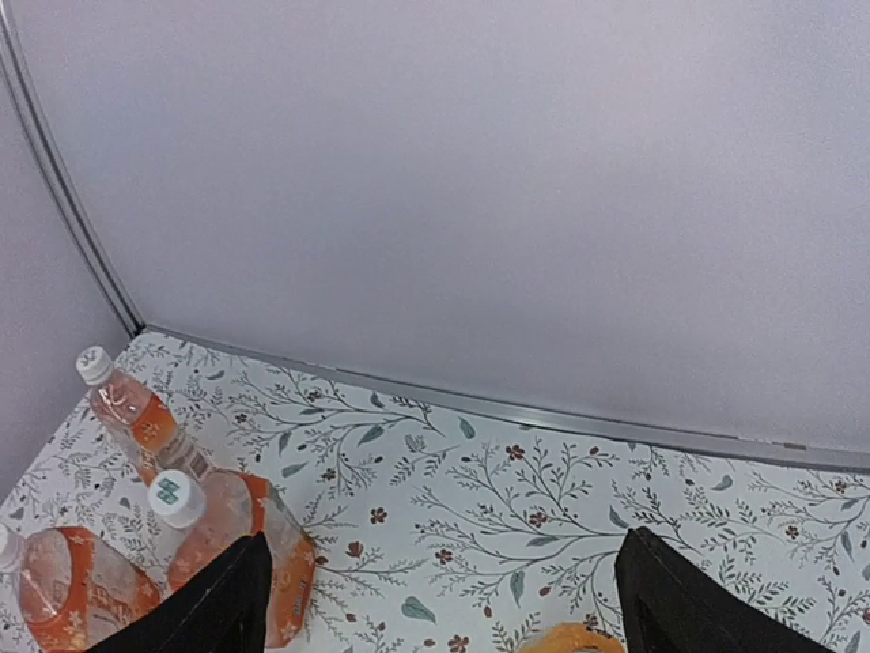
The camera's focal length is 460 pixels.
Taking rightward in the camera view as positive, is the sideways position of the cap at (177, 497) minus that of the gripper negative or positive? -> Negative.
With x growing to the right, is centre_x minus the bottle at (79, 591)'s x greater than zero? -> Yes.
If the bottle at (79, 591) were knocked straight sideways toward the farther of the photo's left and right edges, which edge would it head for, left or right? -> Right.
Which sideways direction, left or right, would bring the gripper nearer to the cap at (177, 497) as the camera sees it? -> Left.
